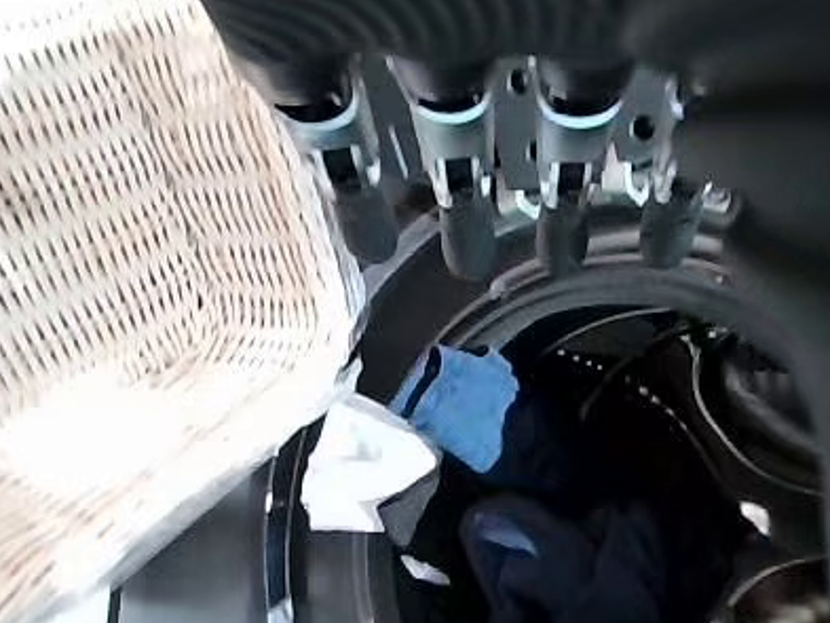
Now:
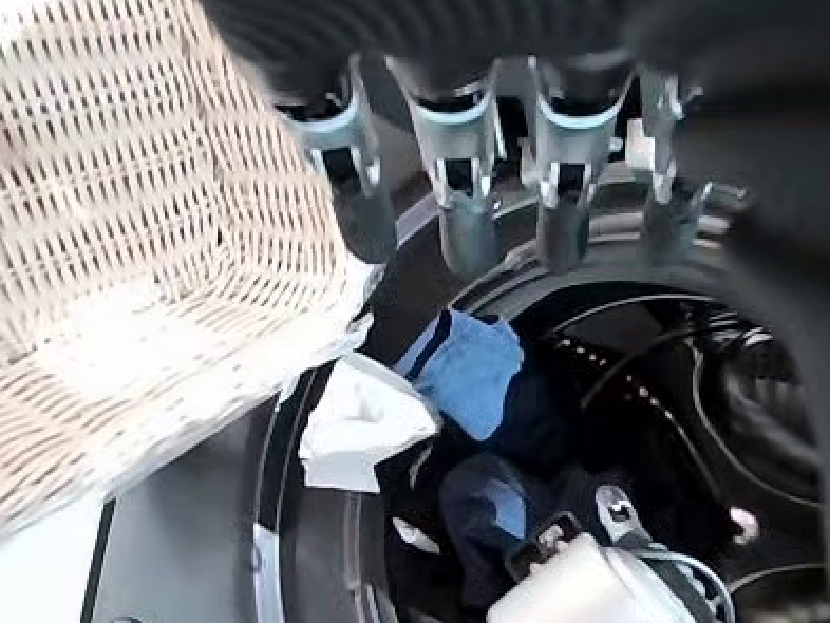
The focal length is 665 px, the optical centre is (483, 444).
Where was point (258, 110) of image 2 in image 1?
[226, 173]
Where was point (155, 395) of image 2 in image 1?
[148, 476]
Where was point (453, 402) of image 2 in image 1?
[450, 437]
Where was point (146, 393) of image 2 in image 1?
[139, 475]
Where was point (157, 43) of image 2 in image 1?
[117, 119]
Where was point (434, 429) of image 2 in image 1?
[434, 464]
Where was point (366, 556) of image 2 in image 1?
[377, 594]
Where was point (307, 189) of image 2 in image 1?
[283, 246]
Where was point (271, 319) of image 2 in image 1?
[259, 380]
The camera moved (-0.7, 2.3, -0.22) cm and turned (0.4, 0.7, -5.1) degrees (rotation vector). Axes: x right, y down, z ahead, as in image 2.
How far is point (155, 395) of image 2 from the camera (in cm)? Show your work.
Same point in image 1: (148, 476)
Lens distortion: small
With the camera's turn undone = (148, 476) rotated by (-0.4, -0.7, 5.1) degrees = (136, 450)
Shift in y = 450 - 395 = 55 px
Pixels from centre = 450 - 444 = 6 px
Depth = (focal length * move down - pixels from centre * move ahead) / shift = (665 * 2.3 - 6 * (-0.22)) / 55 = (1529.5 - (-1.32)) / 55 = 1530.82 / 55 = 27.8 cm
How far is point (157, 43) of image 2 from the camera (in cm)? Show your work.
Same point in image 1: (117, 119)
Lens distortion: small
With the camera's turn undone = (117, 119) rotated by (-0.4, -0.7, 5.1) degrees = (138, 91)
Shift in y = 91 - 43 = 48 px
Pixels from centre = 91 - 444 = -353 px
Depth = (focal length * move down - pixels from centre * move ahead) / shift = (665 * 2.3 - (-353) * (-0.22)) / 48 = (1529.5 - 77.66) / 48 = 1451.84 / 48 = 30.2 cm
